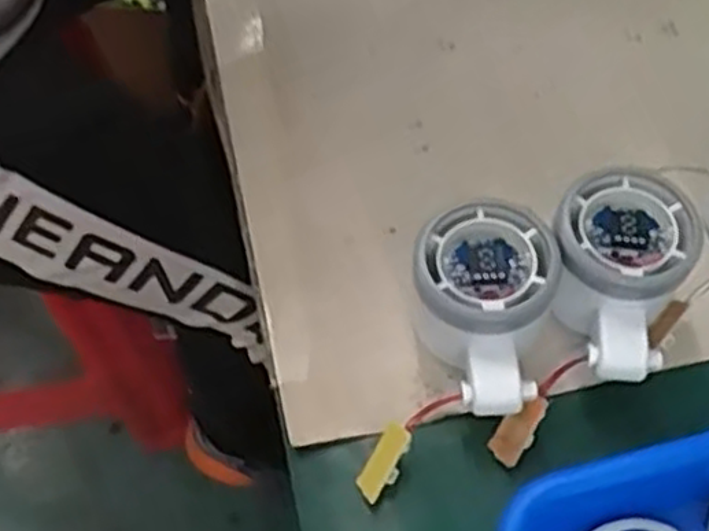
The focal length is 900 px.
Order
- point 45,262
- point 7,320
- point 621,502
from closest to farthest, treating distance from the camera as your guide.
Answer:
point 621,502, point 45,262, point 7,320

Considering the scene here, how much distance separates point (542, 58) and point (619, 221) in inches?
5.73

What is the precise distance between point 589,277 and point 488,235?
42mm

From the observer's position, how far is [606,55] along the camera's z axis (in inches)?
18.41

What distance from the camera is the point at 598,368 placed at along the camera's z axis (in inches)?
13.73

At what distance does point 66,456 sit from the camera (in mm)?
1066

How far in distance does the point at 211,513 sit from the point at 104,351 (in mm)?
226

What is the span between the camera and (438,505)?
35.7cm

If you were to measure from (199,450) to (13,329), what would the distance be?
1.085ft

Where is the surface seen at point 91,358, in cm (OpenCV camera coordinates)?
(-29.0, 10.3, 99.2)

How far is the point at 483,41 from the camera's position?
1.557 ft

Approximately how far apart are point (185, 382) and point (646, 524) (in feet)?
2.463

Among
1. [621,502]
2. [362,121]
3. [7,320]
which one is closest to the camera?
[621,502]

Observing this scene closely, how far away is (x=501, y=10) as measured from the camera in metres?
0.484

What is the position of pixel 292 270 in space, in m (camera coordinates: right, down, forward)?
(-0.028, 0.003, 0.410)

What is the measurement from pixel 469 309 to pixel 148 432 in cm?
79.8

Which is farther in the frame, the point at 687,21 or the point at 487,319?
the point at 687,21

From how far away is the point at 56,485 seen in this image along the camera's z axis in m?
1.052

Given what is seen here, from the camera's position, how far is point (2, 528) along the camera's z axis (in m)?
1.027

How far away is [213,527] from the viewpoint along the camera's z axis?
1.029 m

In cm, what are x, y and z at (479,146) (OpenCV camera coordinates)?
(6.2, -5.9, 44.5)

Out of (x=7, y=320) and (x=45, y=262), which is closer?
(x=45, y=262)

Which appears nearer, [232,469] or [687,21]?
[687,21]
